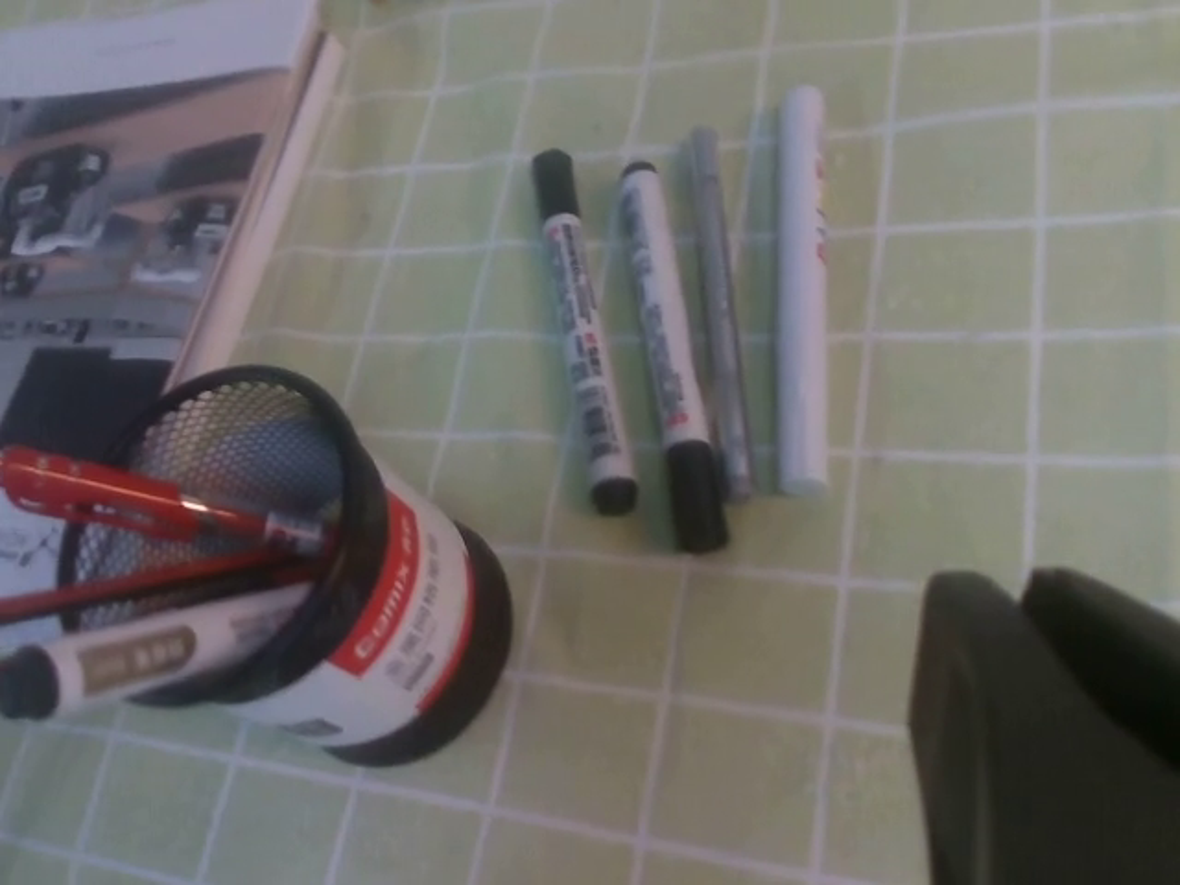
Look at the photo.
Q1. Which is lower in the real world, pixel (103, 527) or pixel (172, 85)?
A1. pixel (172, 85)

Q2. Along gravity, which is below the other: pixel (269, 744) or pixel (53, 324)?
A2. pixel (269, 744)

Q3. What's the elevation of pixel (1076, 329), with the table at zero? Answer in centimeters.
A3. about 0.0 cm

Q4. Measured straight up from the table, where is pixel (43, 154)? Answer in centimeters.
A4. about 2.8 cm

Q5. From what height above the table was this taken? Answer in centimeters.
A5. about 30.6 cm

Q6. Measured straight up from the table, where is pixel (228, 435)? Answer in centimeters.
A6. about 8.2 cm

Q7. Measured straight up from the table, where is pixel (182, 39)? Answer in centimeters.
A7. about 2.9 cm

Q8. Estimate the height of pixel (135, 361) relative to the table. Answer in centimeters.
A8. about 2.9 cm

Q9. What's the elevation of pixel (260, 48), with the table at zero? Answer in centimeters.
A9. about 3.0 cm

